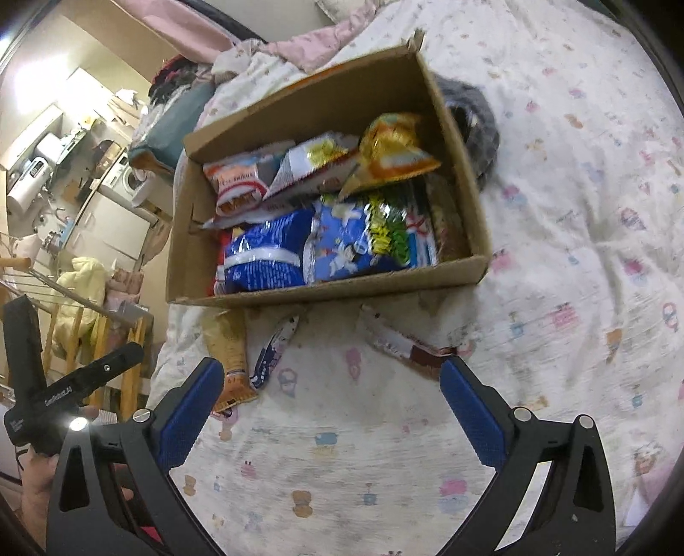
[request] Tell me how far it is between the small wrapper at x=401, y=343 and the spot at pixel x=398, y=368.
a. 0.047 m
b. 0.032 m
c. 0.021 m
d. 0.070 m
[reply] c
[request] Find the depth of the small wrapper at x=401, y=343.
a. 0.358 m
b. 0.186 m
[reply] b
[request] Which lies at a shorter distance from the camera: the spot at pixel x=295, y=331 or the spot at pixel x=398, y=368?
a. the spot at pixel x=295, y=331
b. the spot at pixel x=398, y=368
[reply] b
[request] Tell me the distance between the camera and the spot at pixel x=437, y=127.
a. 0.214 m
b. 0.131 m
c. 0.574 m
d. 0.350 m
[reply] a
[request] Which one is closer to the lens, the spot at pixel x=457, y=374 or the spot at pixel x=328, y=276, in this image?
a. the spot at pixel x=457, y=374
b. the spot at pixel x=328, y=276
[reply] a
[request] The spot at pixel x=251, y=173 — depth?
a. 1.106 m
b. 0.510 m
c. 0.108 m
d. 0.235 m
[reply] d
[request] Along the viewing direction, how far away is the spot at pixel x=328, y=107?
a. 0.212 m
b. 0.449 m
c. 0.309 m
[reply] a
[request] how far between the spot at pixel x=437, y=127 and the spot at pixel x=328, y=107
a. 0.052 m
b. 0.228 m
c. 0.025 m
d. 0.109 m
[reply] d
